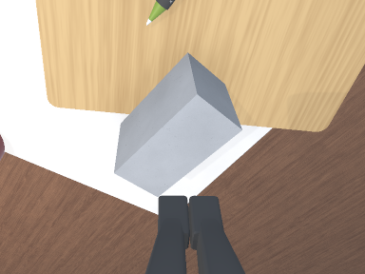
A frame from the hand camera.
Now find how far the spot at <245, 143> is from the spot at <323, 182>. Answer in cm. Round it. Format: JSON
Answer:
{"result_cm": 163}
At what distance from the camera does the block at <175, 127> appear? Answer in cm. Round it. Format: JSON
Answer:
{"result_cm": 25}
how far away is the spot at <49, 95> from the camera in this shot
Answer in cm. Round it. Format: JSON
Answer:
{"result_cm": 31}
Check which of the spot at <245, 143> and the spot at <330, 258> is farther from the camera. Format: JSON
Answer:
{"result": "spot at <330, 258>"}
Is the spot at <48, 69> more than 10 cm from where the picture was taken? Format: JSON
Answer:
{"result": true}
